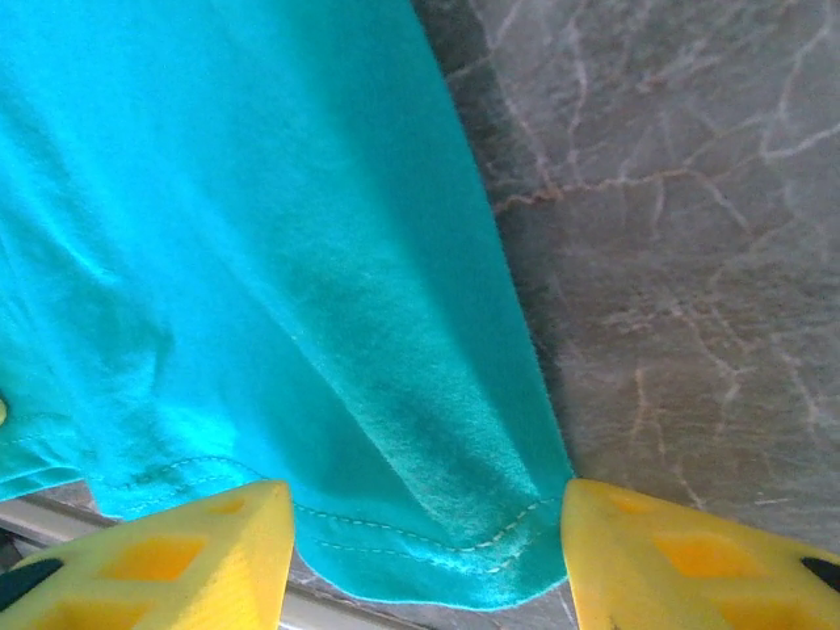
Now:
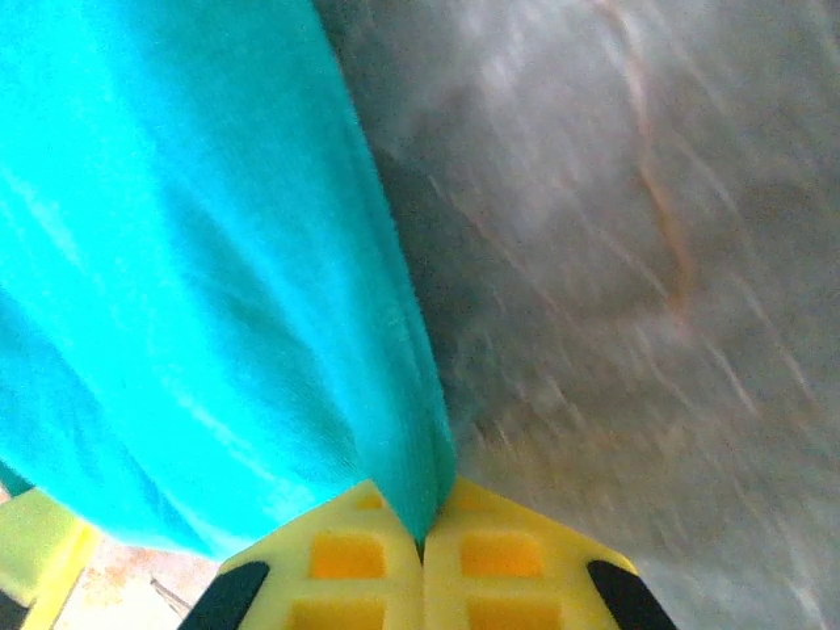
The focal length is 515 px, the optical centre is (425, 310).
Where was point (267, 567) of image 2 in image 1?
on the gripper
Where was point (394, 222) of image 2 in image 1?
moved
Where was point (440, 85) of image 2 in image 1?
moved
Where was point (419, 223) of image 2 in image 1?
moved
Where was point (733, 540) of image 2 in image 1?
out of view
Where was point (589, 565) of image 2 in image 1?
on the gripper
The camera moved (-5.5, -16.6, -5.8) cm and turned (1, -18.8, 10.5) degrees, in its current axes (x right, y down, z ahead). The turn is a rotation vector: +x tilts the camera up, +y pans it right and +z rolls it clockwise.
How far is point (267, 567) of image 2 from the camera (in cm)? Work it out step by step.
Match in image 1: it moves with the camera, so can't triangulate
Estimated depth ≈ 6.3 cm
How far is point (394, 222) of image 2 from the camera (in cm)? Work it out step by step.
Match in image 1: it moved, so can't triangulate
Estimated depth ≈ 7.0 cm
